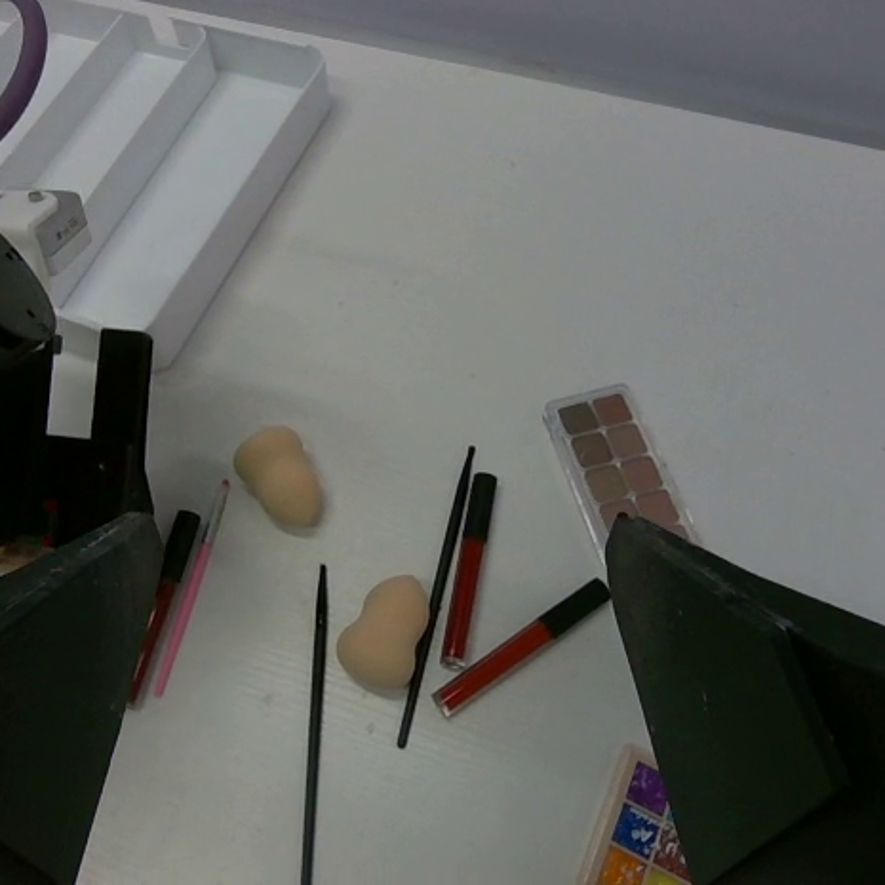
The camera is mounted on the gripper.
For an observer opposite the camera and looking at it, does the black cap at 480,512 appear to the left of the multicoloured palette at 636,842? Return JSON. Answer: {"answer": "no"}
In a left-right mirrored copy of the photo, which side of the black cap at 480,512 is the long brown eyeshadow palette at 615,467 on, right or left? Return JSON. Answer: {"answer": "left"}
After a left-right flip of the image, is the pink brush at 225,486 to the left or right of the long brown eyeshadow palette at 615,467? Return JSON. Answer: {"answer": "right"}
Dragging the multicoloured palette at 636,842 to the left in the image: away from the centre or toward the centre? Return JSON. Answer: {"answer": "toward the centre"}
